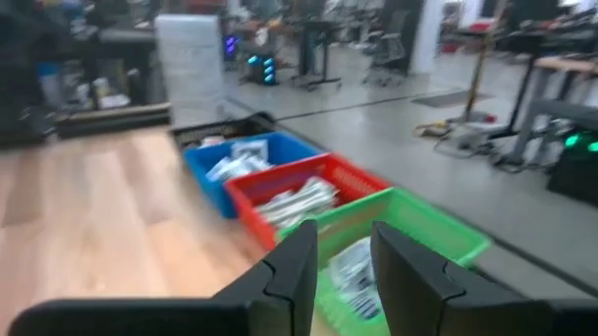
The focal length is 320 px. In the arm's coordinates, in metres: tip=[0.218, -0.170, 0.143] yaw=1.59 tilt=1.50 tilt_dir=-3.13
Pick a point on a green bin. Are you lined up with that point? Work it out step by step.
Green bin: at (394, 206)
Where the gripper would land if it went straight down: below the picture
Error right in the picture: about 0.080 m
Error up in the picture: about 0.209 m
Picture right, in the arm's axes = (cos(yaw), sin(yaw)) = (cos(1.59), sin(1.59)) = (-0.019, 1.000)
Picture up, in the arm's axes = (-sin(yaw), cos(yaw)) = (-1.000, -0.019)
Move = error right * picture right + error up * picture up = 0.080 * (-0.019, 1.000) + 0.209 * (-1.000, -0.019) = (-0.211, 0.076) m
New position = tip + move = (0.218, -0.170) + (-0.211, 0.076) = (0.007, -0.094) m
Distance to move = sqrt((-0.211)^2 + 0.076^2) = 0.224 m
Lined up (within 0.02 m)? 0.224 >= 0.02, so no
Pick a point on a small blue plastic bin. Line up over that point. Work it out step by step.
Small blue plastic bin: at (289, 150)
Where the gripper would land if it went straight down: below the picture
Error right in the picture: about -0.044 m
Error up in the picture: about 0.360 m
Picture right, in the arm's axes = (cos(yaw), sin(yaw)) = (cos(1.59), sin(1.59)) = (-0.019, 1.000)
Picture up, in the arm's axes = (-sin(yaw), cos(yaw)) = (-1.000, -0.019)
Move = error right * picture right + error up * picture up = -0.044 * (-0.019, 1.000) + 0.360 * (-1.000, -0.019) = (-0.359, -0.051) m
New position = tip + move = (0.218, -0.170) + (-0.359, -0.051) = (-0.141, -0.221) m
Distance to move = sqrt((-0.359)^2 + (-0.051)^2) = 0.363 m
Lined up before moving (within 0.02 m)? 0.363 >= 0.02, so no
